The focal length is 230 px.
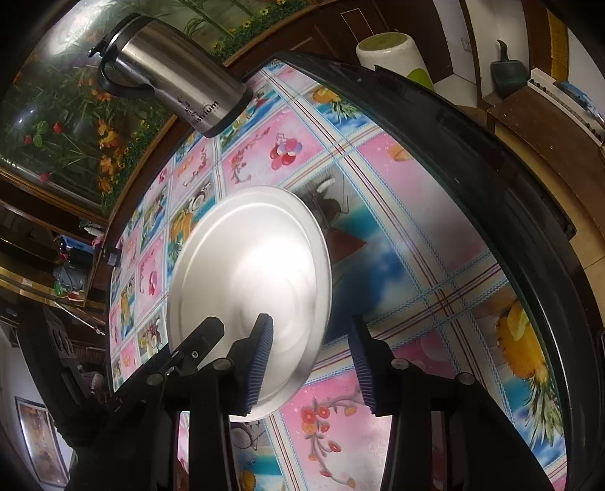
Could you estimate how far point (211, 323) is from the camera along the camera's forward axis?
154 millimetres

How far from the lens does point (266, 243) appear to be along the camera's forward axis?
181 millimetres

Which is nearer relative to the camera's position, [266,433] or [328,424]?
[328,424]

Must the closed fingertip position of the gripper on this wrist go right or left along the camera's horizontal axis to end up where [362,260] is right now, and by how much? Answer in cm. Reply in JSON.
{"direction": "right", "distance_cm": 3.5}

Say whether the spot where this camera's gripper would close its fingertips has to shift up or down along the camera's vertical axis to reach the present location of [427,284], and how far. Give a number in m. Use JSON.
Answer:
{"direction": "up", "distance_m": 0.021}

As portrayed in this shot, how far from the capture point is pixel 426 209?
0.137 metres

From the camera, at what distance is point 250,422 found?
15.8 cm

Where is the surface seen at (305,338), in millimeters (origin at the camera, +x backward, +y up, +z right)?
(-154, -54, -2)

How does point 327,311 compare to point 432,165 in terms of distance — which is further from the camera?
point 432,165

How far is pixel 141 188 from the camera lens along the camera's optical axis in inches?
43.37

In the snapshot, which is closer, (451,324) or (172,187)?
(451,324)

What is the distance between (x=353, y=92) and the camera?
0.646ft

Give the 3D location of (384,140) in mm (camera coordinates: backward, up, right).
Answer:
(-169, 100, 64)

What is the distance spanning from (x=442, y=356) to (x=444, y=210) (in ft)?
0.296

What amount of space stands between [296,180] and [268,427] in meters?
0.217

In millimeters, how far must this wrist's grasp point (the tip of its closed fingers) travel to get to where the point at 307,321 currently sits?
29

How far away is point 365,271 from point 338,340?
0.048m

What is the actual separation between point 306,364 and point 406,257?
0.088 meters

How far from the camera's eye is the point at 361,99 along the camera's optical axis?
189mm

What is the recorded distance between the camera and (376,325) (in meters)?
0.134

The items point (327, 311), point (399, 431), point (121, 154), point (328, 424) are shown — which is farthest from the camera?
point (121, 154)

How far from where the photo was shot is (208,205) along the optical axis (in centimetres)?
28.5

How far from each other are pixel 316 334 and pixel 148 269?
1.286ft

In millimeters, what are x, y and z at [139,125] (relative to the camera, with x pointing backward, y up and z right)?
(-854, 729, -917)

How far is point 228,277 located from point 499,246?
0.684ft

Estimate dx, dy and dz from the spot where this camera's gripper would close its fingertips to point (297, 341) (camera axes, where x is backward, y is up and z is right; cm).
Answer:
(-2.8, -2.2, -0.9)

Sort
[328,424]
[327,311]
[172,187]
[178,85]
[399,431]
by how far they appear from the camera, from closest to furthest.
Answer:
1. [399,431]
2. [327,311]
3. [328,424]
4. [178,85]
5. [172,187]
